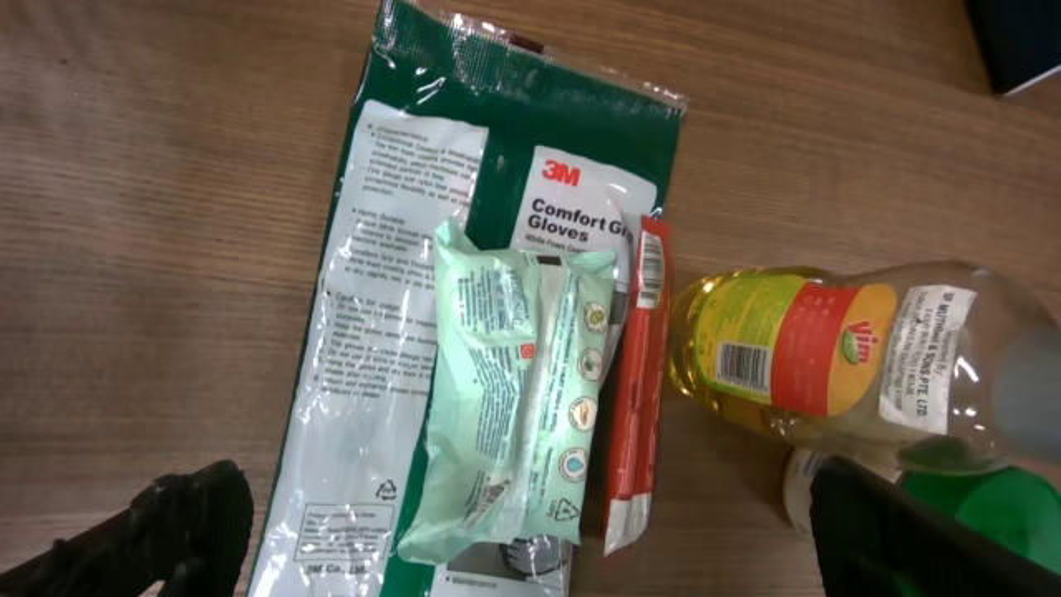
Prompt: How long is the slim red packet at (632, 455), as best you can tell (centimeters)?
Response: Looks like 14.3 centimeters.

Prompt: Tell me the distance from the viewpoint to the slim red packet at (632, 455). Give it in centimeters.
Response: Approximately 23.1 centimeters.

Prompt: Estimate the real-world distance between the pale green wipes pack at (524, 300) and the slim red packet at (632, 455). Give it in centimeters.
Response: approx 8.8 centimeters

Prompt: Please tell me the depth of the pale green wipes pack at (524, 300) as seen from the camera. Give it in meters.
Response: It's 0.195 meters away.

